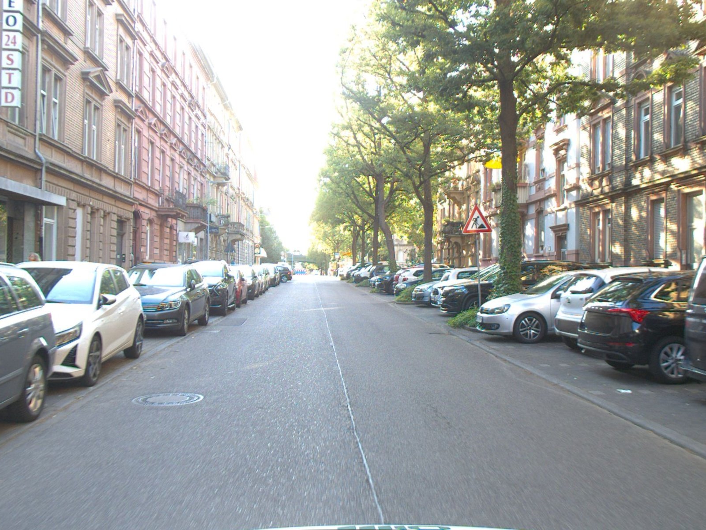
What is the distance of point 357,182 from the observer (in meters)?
53.6

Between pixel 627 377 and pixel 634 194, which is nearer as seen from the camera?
pixel 627 377

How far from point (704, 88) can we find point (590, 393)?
54.0ft

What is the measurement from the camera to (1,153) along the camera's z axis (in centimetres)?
1782

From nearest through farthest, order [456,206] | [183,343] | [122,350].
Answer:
[122,350]
[183,343]
[456,206]

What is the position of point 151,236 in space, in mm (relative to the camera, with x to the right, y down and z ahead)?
(-10383, -1423, 36682)

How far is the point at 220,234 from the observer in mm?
58922

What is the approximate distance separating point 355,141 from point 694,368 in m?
36.7

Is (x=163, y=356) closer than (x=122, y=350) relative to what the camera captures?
No

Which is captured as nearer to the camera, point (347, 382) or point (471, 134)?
point (347, 382)

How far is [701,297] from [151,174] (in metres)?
32.0

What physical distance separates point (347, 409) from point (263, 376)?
8.60 feet

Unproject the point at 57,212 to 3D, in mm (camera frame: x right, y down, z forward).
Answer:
(-9547, -1618, 23045)

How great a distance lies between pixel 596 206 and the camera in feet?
96.7

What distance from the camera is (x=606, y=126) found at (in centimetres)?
2906

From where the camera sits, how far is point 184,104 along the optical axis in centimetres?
4420

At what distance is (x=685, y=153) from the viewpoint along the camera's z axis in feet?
74.8

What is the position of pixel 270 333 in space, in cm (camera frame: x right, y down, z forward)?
(-183, 145, 1578)

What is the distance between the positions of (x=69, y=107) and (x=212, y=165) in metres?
34.0

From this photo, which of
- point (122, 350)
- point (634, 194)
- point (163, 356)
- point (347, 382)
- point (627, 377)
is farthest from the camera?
point (634, 194)

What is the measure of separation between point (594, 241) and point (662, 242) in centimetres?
544

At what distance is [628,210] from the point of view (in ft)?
88.1

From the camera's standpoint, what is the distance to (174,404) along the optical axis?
770cm
